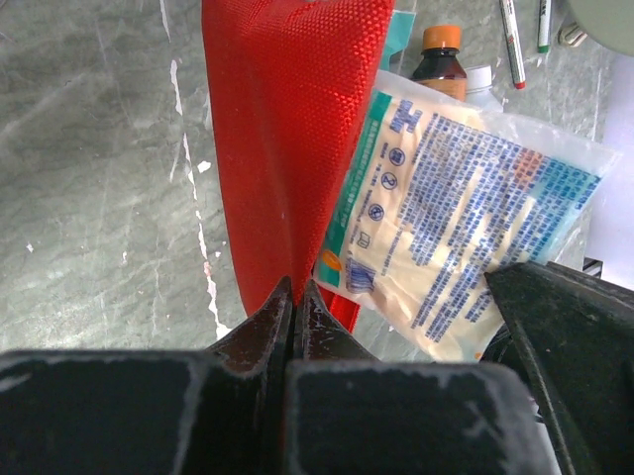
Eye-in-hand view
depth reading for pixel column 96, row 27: 20.1 centimeters
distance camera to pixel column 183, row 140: 23.8 centimeters
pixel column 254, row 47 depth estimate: 10.2 centimeters
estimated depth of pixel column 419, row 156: 11.2 centimeters
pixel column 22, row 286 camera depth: 20.9 centimeters
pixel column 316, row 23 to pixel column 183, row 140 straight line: 17.2 centimeters
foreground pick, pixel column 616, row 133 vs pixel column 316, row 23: pixel column 316, row 23
